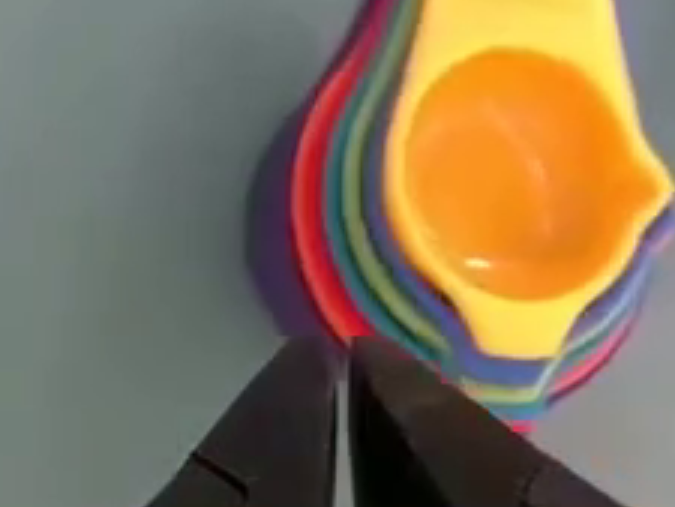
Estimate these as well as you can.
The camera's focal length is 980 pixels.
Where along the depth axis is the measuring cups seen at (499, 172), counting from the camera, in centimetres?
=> 19.1 cm.
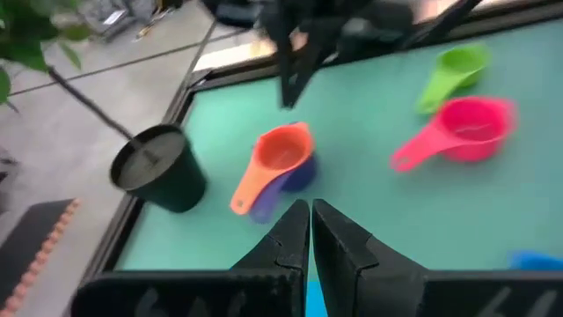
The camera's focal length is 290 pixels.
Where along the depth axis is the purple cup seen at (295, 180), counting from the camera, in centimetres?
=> 38.2 cm.
